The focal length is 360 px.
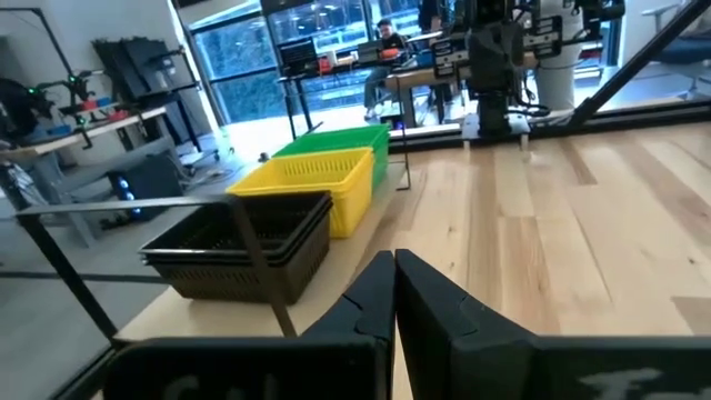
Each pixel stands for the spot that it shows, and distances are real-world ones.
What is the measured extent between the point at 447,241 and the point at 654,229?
8.61 inches

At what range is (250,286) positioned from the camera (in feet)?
1.039

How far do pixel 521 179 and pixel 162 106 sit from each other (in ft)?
14.390

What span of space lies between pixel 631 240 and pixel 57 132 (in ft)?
12.951

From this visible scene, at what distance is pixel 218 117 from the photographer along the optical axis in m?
4.753

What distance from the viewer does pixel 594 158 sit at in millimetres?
566

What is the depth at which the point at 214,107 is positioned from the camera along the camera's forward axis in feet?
15.408

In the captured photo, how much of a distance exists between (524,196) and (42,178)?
3.506m

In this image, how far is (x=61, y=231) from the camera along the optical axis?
10.505ft

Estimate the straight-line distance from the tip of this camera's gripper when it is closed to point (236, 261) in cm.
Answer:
21.8

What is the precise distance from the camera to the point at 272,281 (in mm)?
233

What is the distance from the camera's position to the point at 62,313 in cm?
209.4

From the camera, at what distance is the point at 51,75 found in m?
3.418

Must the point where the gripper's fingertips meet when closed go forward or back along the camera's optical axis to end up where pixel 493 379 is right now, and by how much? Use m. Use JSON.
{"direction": "back", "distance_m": 0.066}

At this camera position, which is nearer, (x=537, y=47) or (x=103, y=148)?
(x=537, y=47)

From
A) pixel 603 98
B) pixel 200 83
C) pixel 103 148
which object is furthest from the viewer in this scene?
pixel 200 83

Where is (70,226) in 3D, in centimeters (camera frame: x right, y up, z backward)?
(-242.4, -18.8, -299.1)

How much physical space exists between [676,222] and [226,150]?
4.928 meters

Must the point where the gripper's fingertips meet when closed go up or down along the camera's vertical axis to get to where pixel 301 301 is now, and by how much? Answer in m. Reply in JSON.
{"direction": "down", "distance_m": 0.070}

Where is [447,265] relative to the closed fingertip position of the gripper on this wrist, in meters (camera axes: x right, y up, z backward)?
(0.089, -0.050, -0.295)

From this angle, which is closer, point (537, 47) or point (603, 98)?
point (537, 47)

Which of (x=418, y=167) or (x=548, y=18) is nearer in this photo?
(x=548, y=18)

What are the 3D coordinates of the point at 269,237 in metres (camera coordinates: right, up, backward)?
(-0.097, -0.036, -0.389)

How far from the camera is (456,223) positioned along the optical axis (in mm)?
479

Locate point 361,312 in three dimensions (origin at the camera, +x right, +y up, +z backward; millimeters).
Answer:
(0, -20, -67)

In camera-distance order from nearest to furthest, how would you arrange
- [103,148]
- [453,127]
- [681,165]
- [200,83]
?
1. [681,165]
2. [453,127]
3. [103,148]
4. [200,83]

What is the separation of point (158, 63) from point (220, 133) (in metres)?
1.116
